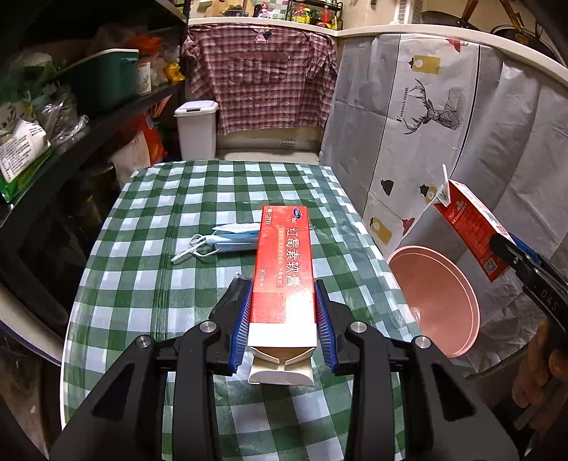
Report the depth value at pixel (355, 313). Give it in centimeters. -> 24.7 cm.
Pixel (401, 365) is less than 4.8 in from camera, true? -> Yes
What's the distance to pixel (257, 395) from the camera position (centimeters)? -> Somewhere near 16.6 cm.
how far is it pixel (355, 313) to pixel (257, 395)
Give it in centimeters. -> My estimate is 15.1 cm.
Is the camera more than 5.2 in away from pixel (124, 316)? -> Yes
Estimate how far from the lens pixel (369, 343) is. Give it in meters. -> Maybe 0.066 m.
